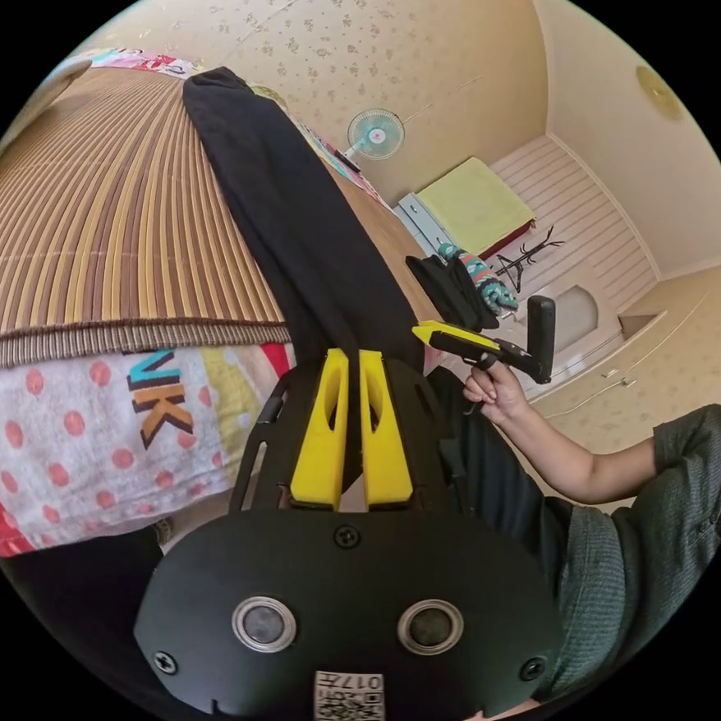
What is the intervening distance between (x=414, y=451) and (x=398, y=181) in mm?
2646

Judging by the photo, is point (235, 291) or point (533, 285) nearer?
point (235, 291)

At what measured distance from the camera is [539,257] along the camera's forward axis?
187.0 centimetres

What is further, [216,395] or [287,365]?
[287,365]

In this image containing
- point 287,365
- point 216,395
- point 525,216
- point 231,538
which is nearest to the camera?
point 231,538

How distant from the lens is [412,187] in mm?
2080

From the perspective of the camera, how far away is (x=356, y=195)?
2.670ft

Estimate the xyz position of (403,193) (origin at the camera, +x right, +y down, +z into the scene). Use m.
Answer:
(0.479, -1.824, 2.114)

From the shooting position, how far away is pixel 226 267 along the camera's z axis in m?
0.130

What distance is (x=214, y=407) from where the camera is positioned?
0.098 meters

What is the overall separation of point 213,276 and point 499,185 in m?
2.895

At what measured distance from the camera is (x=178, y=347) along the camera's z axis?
0.087 meters

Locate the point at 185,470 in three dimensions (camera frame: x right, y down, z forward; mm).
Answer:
(-83, 53, 84)

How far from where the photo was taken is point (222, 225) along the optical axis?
14.4 cm

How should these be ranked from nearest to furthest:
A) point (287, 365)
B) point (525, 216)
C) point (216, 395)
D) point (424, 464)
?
point (424, 464) → point (216, 395) → point (287, 365) → point (525, 216)

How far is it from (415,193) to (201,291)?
9.462 feet

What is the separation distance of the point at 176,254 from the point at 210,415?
0.312 ft

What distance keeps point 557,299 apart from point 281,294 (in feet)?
9.121

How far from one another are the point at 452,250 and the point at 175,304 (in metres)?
1.124

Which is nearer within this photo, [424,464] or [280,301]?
[424,464]

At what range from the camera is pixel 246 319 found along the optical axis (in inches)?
4.91

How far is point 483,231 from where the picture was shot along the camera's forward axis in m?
1.935

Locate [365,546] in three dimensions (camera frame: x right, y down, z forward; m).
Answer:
(0.001, 0.044, 0.044)
